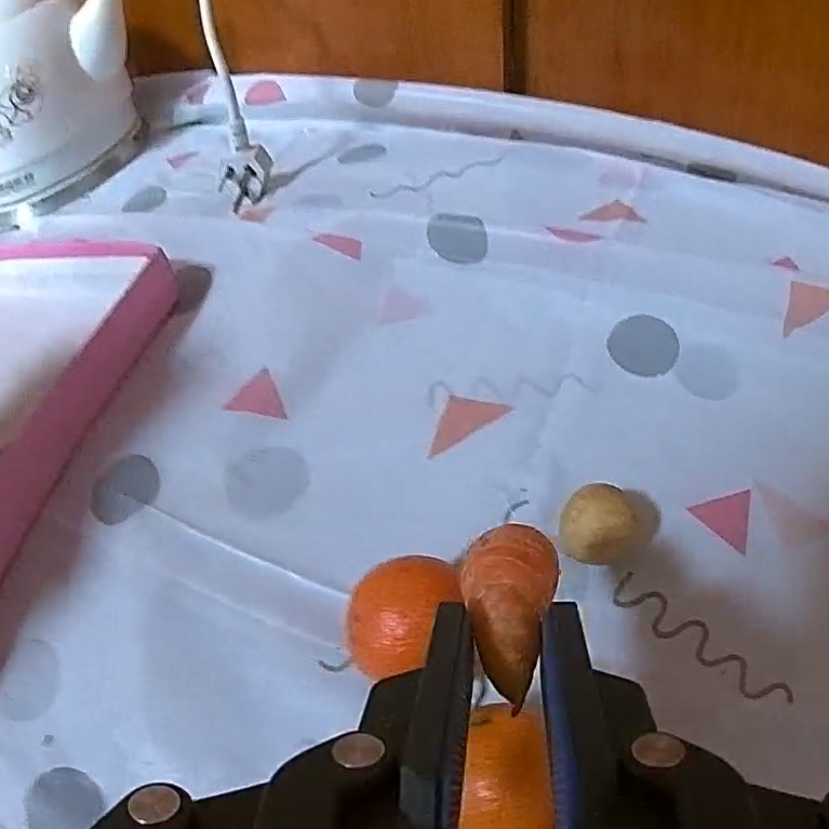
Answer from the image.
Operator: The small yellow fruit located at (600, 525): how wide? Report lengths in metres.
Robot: Looks like 0.026 meters.
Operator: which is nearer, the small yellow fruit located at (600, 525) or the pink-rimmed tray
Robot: The small yellow fruit is the nearer one.
